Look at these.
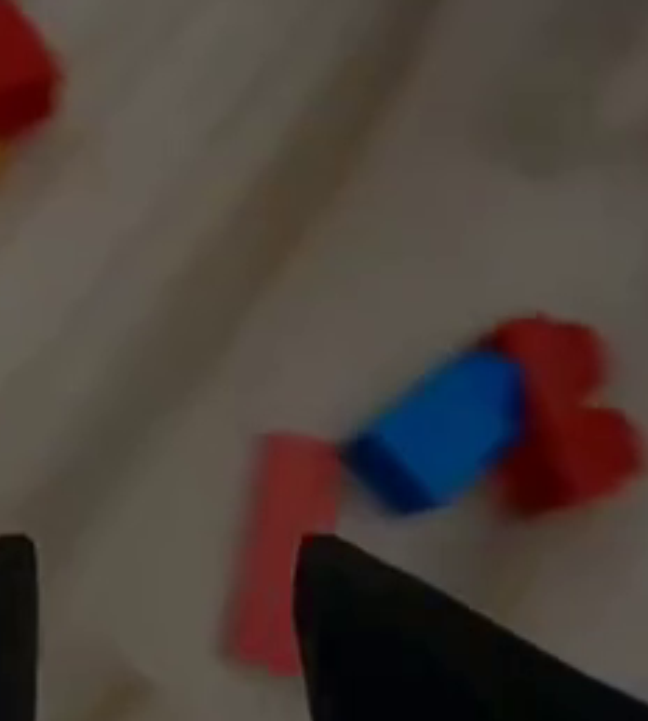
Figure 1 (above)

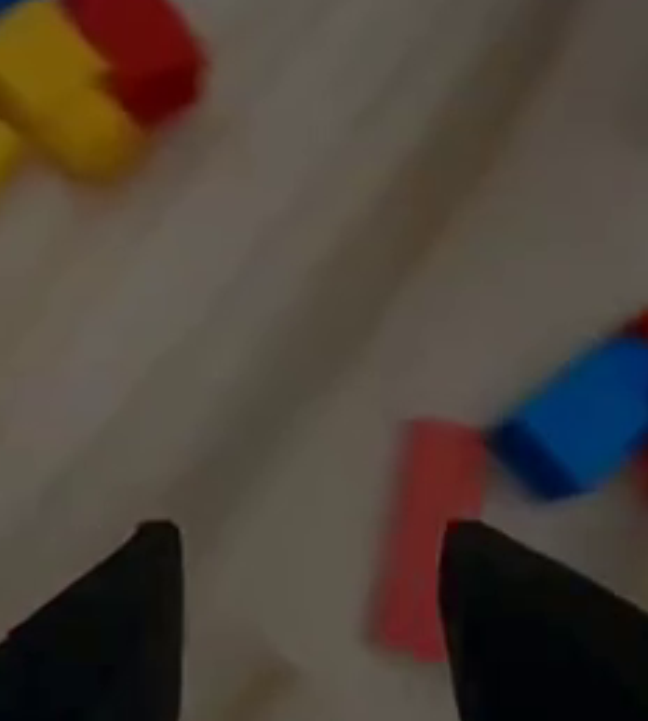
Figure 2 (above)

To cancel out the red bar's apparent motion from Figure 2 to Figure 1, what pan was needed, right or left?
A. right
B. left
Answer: B
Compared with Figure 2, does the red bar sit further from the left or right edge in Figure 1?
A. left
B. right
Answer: B
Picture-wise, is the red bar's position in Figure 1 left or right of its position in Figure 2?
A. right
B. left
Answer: B
